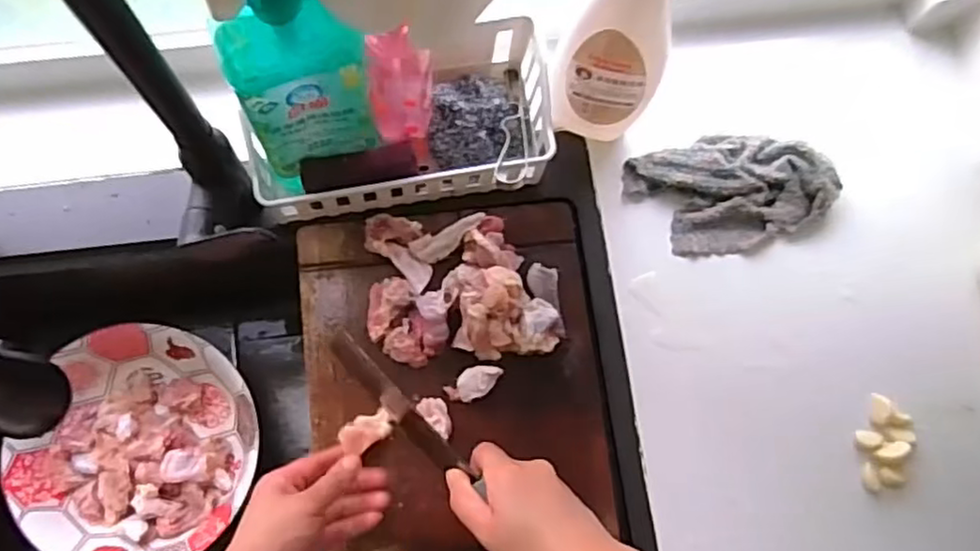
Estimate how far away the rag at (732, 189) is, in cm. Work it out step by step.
Edge pixels: (623, 196), (840, 180)
True size ≈ 20.3 cm
Apparent size = √((840 − 623)² + (196 − 180)²) = 218 px
Focal length ≈ 670 px
Depth = focal length × true size / apparent size = 670 × 20.3 / 218 = 62.4 cm
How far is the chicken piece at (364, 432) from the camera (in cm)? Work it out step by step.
Edge pixels: (342, 448), (389, 414)
True size ≈ 5.0 cm
Apparent size = √((389 − 342)² + (448 − 414)²) = 58 px
Depth = focal length × true size / apparent size = 670 × 5.0 / 58 = 57.8 cm
